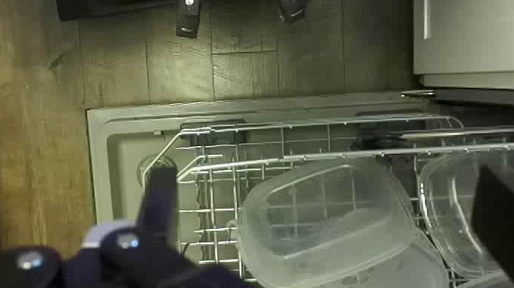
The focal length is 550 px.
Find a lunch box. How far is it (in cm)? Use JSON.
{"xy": [328, 224], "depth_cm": 66.7}
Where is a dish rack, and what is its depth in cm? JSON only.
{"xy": [494, 143], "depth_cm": 64.8}
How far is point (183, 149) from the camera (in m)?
1.161
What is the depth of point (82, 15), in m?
1.210
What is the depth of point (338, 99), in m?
1.209
